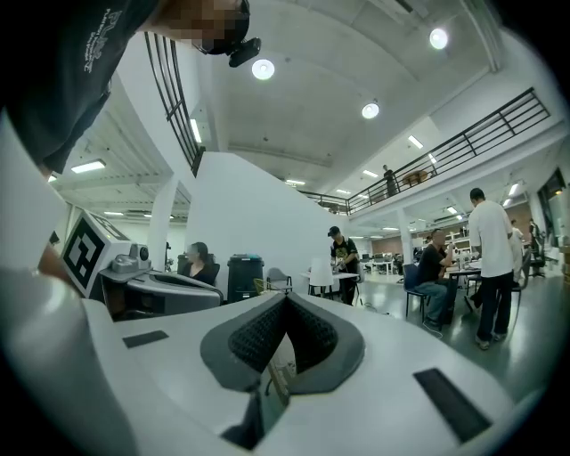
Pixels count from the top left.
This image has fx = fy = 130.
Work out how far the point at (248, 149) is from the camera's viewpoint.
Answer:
5789 mm.
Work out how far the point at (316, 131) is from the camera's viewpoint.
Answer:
4905 mm.
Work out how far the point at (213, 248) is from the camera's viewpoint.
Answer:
2574 mm.
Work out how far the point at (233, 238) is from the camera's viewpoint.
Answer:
2756 mm.
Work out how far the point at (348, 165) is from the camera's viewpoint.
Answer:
5755 mm.
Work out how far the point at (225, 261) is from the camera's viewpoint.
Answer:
2593 mm.
